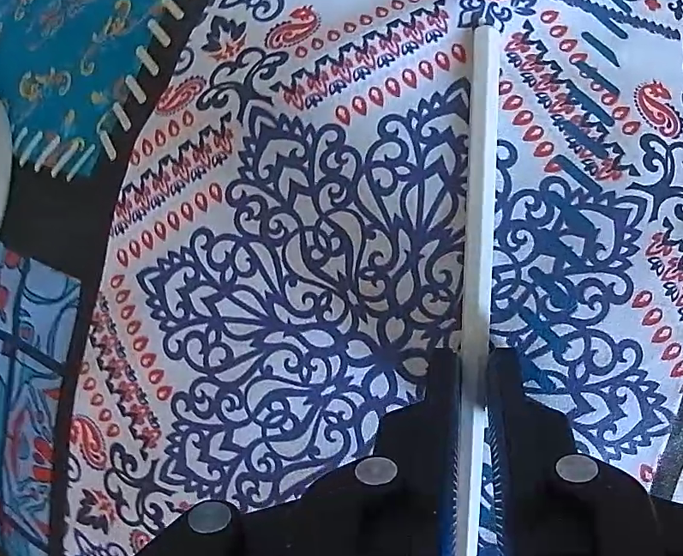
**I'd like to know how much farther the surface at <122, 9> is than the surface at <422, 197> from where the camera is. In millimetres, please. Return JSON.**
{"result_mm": 31}

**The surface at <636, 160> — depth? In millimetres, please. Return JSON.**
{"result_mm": 118}

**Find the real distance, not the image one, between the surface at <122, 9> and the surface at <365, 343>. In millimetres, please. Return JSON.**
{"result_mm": 145}

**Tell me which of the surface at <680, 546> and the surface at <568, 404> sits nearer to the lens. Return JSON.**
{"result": "surface at <680, 546>"}

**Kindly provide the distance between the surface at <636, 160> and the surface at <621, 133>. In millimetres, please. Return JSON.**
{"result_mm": 9}

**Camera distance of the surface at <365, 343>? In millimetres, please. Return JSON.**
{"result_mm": 132}

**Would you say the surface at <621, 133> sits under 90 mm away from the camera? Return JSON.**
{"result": false}

